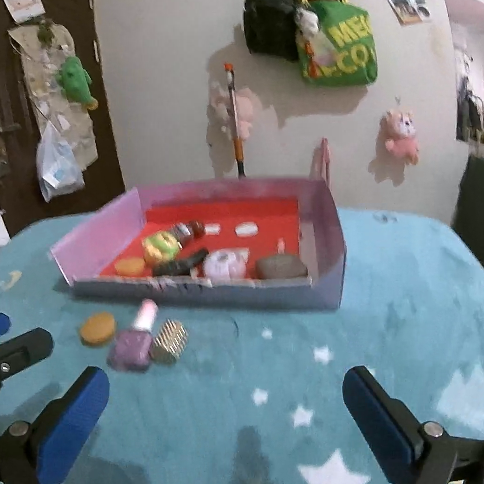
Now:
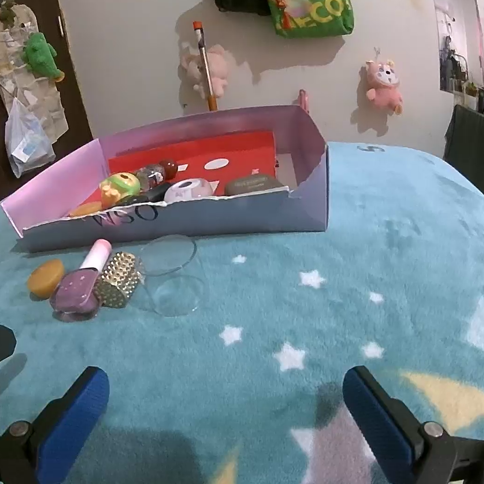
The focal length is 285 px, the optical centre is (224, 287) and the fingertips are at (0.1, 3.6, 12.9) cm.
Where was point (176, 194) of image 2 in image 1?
[215, 266]
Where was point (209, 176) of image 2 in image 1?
[240, 242]
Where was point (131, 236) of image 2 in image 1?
[174, 300]
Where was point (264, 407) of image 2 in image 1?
[281, 450]
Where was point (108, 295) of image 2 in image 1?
[162, 357]
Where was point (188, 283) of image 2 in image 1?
[226, 350]
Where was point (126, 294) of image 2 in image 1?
[177, 357]
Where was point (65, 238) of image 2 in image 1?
[112, 292]
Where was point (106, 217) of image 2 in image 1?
[158, 286]
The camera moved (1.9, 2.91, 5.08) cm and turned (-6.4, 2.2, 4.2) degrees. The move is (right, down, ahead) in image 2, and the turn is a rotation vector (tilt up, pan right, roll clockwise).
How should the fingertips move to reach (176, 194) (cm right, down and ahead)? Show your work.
Match in image 1: (215, 266)
Lens distortion: too large to triangulate
Depth by eye ≈ 24.2 cm
Right of the camera ≈ -4.3 cm
Down from the camera ≈ -8.3 cm
Offset = (right, down, depth) - fingertips = (-4.3, -8.3, 24.2) - (0.1, 3.6, 12.9) = (-4.4, -11.9, 11.3) cm
Between the fingers? no
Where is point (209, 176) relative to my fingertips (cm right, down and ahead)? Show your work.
Match in image 1: (240, 242)
Lens distortion: too large to triangulate
Depth by eye ≈ 32.3 cm
Right of the camera ≈ -1.7 cm
Down from the camera ≈ -13.3 cm
Offset = (right, down, depth) - fingertips = (-1.7, -13.3, 32.3) - (0.1, 3.6, 12.9) = (-1.8, -16.9, 19.4) cm
Between the fingers? no
